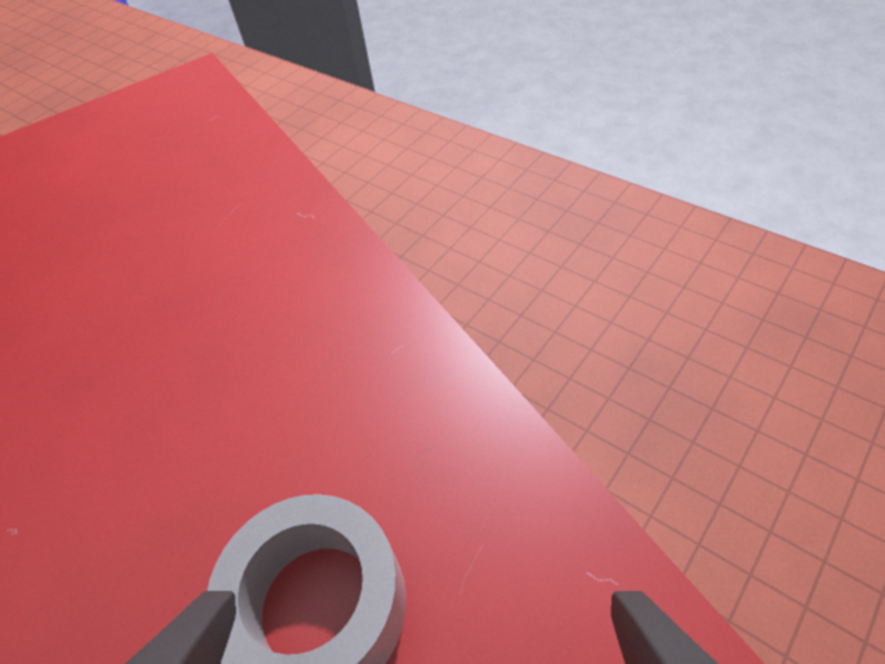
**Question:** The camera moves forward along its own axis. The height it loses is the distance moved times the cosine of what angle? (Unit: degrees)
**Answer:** ~38 degrees.

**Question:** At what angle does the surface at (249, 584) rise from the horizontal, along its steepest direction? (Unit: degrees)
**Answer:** ~90 degrees.

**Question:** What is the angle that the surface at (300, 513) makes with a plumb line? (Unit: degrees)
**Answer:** ~90 degrees.

